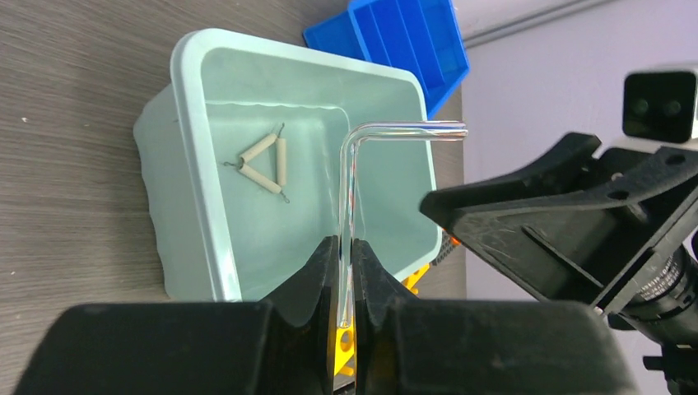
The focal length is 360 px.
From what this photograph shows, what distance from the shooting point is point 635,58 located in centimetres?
70.1

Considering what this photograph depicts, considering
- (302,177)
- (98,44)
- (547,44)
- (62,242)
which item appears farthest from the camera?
(547,44)

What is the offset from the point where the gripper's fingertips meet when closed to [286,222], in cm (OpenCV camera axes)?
(-7.1, 1.1, 27.6)

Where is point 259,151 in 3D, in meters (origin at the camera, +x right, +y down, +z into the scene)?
(-0.099, -0.051, 0.391)

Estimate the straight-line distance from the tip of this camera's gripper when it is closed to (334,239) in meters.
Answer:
0.009

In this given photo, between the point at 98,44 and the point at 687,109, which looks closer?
the point at 687,109

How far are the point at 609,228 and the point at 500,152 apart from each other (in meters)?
0.722

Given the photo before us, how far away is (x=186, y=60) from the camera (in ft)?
0.638

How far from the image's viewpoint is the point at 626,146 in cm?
21.4

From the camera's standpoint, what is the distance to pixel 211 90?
0.937ft

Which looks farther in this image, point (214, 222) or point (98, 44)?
point (98, 44)

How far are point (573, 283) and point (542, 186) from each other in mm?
56

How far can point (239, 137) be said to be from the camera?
380 millimetres

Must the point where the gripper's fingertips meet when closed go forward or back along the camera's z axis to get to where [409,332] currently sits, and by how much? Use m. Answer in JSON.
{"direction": "back", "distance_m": 0.115}

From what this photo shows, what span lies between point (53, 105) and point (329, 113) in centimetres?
27.9

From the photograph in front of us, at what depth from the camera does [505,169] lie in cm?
83.6

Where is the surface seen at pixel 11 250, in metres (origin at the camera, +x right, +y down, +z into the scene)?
(-0.230, 0.036, 0.240)

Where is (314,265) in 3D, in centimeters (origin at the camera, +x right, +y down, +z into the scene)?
(-1.0, 2.0, 10.5)

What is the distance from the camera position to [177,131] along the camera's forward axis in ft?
0.762

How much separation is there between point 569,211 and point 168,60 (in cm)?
34.8

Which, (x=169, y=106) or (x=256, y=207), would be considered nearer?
(x=169, y=106)

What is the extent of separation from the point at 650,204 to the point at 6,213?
0.387m

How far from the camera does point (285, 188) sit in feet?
1.399

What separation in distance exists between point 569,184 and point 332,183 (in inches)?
12.50

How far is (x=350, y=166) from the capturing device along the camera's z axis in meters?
0.133

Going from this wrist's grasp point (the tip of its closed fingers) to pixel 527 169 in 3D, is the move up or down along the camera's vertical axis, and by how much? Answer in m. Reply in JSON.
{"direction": "up", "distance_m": 0.035}

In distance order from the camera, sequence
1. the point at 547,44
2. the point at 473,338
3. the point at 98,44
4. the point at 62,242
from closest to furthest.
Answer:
the point at 473,338, the point at 62,242, the point at 98,44, the point at 547,44
